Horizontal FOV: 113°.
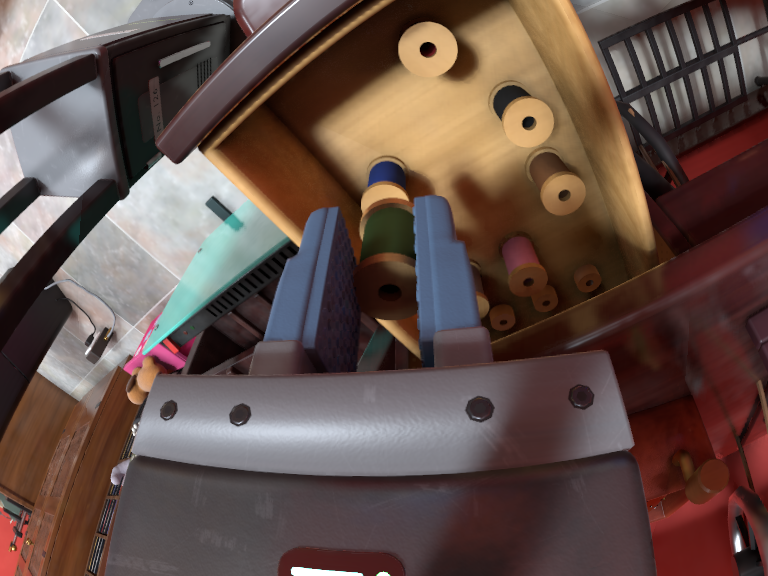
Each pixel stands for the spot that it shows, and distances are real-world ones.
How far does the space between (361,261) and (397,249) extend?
0.013 meters

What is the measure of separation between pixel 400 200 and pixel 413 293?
41 mm

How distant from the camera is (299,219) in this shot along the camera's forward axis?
19.1 cm

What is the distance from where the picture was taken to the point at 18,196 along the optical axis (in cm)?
29.6

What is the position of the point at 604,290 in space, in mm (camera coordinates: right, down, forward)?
(192, 2, 303)

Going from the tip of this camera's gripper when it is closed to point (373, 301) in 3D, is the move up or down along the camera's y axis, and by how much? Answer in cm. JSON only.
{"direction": "down", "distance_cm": 1.9}

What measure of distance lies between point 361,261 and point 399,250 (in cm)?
1.4

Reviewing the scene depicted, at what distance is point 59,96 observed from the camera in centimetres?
21.3

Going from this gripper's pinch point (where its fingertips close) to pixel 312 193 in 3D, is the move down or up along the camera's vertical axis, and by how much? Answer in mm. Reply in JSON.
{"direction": "up", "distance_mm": 39}

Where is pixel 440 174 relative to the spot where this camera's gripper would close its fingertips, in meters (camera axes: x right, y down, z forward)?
(0.035, -0.059, 0.110)

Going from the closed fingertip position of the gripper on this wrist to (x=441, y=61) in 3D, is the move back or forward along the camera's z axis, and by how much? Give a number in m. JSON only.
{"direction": "forward", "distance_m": 0.027}

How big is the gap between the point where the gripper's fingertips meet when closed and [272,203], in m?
0.076

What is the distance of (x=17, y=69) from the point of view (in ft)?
0.754

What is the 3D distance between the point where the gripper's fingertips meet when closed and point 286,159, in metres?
0.109

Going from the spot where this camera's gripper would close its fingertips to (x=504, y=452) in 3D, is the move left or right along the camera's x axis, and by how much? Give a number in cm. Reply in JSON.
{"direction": "right", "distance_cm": 1.8}

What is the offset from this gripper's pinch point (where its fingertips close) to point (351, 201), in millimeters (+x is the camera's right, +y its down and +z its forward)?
(-22, -43, 122)

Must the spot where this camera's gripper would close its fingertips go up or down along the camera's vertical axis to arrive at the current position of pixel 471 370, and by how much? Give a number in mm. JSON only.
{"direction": "down", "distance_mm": 29}

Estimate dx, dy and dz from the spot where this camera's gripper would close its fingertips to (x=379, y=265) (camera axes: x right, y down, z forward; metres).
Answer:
(-0.002, 0.007, -0.009)

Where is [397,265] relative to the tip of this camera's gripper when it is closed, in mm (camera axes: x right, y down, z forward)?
(3, 7, -9)

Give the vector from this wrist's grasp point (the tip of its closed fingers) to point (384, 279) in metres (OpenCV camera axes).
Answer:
(-0.001, 0.011, -0.005)
